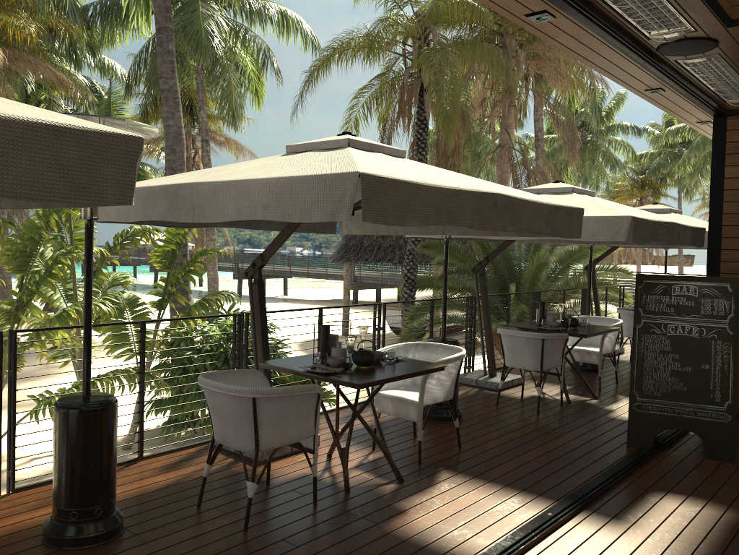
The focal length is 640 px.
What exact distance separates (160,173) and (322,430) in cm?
3159

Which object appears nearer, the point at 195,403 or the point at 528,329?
the point at 528,329

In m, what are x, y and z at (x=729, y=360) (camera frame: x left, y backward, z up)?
(-2.83, -5.02, -0.75)

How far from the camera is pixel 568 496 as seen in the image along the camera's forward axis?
4.01 m

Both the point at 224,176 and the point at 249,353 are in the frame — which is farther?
the point at 249,353

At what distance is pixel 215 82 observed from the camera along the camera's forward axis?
2168 cm

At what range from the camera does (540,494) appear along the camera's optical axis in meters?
4.11

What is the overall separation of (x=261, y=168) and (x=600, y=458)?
3353 mm

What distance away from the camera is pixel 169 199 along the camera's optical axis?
364 cm

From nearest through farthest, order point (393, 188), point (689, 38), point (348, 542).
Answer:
point (393, 188)
point (348, 542)
point (689, 38)

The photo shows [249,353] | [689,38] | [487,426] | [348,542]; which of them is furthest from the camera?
[249,353]

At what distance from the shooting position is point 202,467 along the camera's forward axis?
441 cm

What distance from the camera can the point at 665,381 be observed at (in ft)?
16.9

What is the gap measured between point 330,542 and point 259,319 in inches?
78.1

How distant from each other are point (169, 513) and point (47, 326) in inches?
194

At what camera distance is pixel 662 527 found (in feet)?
12.0

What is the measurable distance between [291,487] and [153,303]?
22.8ft

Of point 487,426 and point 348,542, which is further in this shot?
point 487,426

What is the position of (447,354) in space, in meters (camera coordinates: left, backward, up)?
(-0.62, -5.12, -0.71)

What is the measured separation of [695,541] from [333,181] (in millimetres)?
2787

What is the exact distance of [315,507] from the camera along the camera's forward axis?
3.80 meters

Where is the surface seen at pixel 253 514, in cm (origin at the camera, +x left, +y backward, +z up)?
(67, -368, -143)

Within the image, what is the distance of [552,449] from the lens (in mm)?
5058
